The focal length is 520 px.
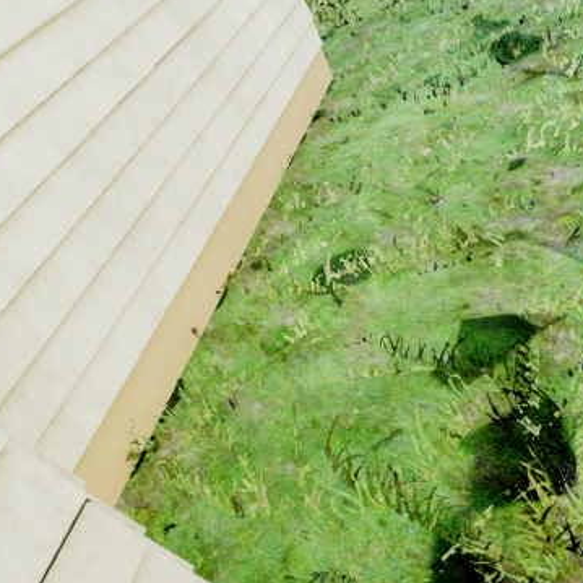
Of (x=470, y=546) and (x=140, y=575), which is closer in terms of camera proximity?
(x=140, y=575)

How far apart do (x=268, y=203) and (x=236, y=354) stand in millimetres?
1581

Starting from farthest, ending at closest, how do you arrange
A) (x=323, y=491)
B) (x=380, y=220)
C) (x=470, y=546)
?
1. (x=380, y=220)
2. (x=323, y=491)
3. (x=470, y=546)

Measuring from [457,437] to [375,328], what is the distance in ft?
2.45

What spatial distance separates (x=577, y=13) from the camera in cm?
424

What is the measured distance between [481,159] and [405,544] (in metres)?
2.41

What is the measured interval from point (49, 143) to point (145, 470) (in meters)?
1.71

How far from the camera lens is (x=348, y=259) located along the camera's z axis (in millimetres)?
3081

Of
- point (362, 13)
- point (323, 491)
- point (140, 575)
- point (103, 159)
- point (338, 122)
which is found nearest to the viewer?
point (140, 575)

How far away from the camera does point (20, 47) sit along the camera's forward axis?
2.31 m

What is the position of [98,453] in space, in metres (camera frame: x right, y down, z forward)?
(-0.97, 0.81, 2.50)

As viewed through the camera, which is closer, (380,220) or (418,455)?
(418,455)

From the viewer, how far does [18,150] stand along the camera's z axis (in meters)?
2.25

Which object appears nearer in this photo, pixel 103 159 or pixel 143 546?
pixel 143 546

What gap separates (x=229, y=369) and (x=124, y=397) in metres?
0.61

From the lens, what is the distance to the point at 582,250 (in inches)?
100

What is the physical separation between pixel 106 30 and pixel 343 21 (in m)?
4.76

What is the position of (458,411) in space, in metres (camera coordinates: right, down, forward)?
(0.65, 0.48, 2.12)

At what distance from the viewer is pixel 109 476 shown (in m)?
2.55

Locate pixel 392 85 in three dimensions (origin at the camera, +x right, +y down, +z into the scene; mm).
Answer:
(872, -1834, 4770)

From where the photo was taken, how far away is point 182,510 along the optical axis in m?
2.38

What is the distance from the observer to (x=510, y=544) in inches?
70.0

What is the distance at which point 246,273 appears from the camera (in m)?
3.59
